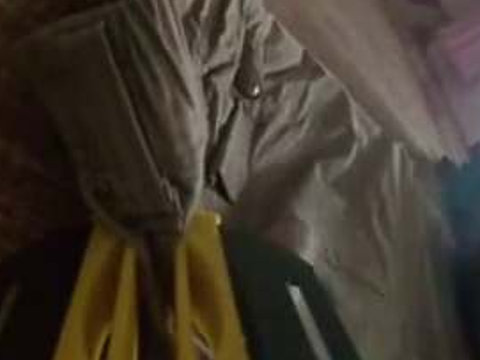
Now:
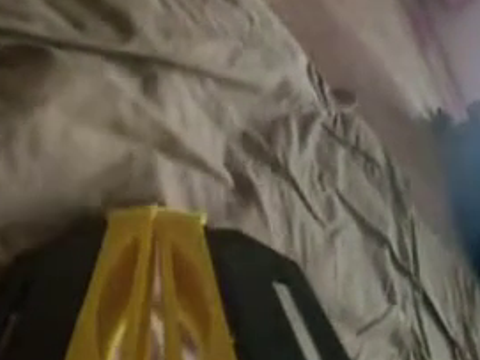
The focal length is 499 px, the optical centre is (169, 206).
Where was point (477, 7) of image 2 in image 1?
out of view
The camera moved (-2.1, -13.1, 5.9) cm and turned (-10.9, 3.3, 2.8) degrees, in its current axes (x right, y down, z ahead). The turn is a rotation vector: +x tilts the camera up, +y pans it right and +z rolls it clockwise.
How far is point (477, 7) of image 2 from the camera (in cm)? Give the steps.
Match in image 1: out of view, so can't triangulate
Estimated depth ≈ 180.4 cm
